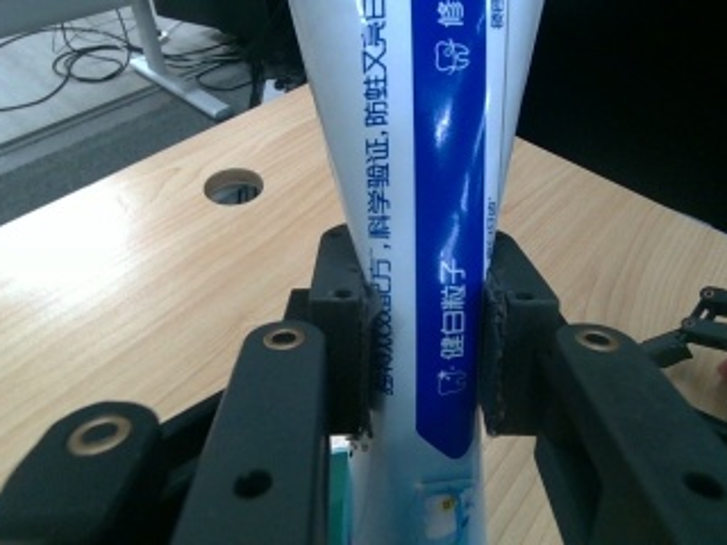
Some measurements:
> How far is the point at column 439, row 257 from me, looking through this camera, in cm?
8.5 cm
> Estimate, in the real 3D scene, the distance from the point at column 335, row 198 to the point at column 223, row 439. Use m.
0.369 m
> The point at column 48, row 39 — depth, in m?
1.787 m
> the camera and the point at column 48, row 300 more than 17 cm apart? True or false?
True
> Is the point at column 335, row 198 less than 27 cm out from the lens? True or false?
False
